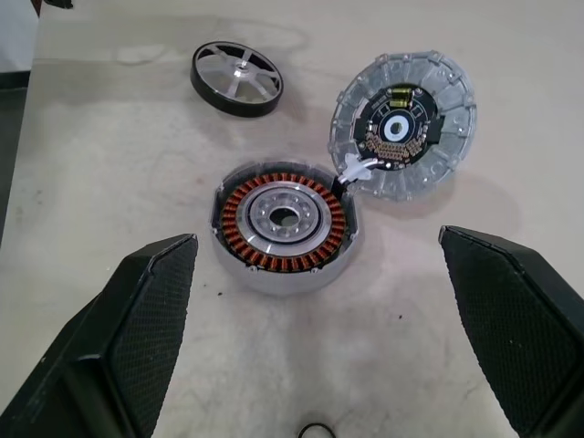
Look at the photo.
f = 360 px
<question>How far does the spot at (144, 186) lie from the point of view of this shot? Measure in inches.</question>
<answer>10.3 in</answer>
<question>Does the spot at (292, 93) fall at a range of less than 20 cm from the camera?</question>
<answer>No</answer>
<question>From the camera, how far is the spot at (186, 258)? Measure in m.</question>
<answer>0.095 m</answer>
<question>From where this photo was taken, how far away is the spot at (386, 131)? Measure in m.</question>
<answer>0.228 m</answer>
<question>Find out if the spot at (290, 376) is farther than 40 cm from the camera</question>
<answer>No</answer>
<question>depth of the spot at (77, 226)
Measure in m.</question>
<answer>0.239 m</answer>
